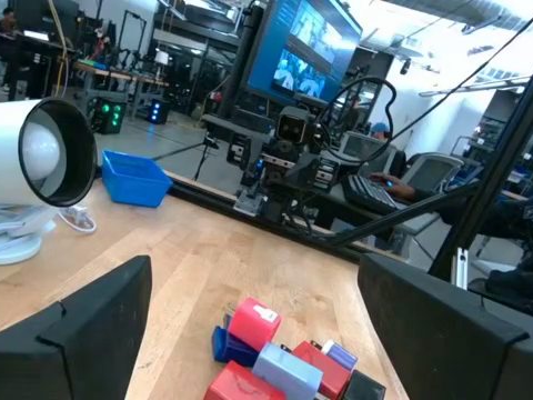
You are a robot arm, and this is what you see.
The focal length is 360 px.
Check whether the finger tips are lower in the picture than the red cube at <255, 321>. no
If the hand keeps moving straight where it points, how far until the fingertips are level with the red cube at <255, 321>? 17.5 centimeters
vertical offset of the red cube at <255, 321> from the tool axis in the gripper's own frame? 15.7 centimeters down
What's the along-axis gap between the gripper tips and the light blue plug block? 14.2 centimeters
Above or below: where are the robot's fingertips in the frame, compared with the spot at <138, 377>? above
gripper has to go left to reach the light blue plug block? no
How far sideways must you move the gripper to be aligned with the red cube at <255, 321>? 2.2 centimeters right
